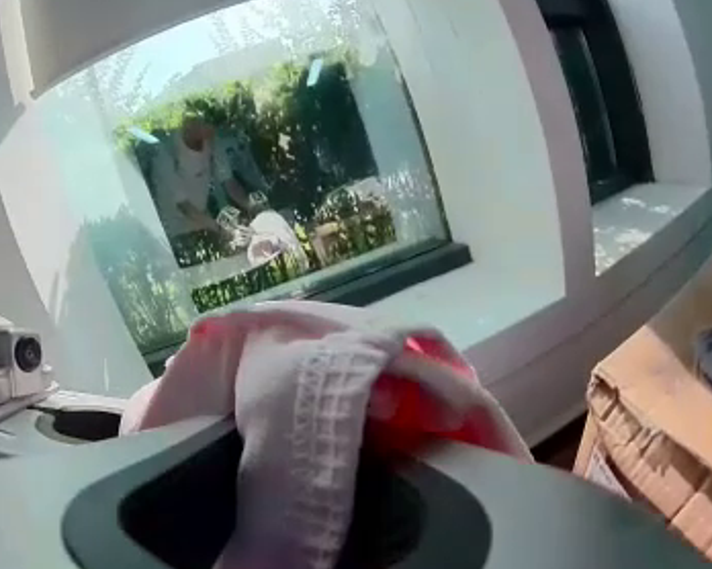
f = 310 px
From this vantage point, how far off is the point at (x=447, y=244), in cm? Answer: 82.4 cm
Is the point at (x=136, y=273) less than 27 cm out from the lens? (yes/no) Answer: no
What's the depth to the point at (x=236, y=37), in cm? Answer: 58.0 cm
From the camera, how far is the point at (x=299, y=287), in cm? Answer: 80.6 cm
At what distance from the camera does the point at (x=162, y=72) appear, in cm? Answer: 55.2 cm
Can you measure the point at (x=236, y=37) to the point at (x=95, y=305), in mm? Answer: 701 mm
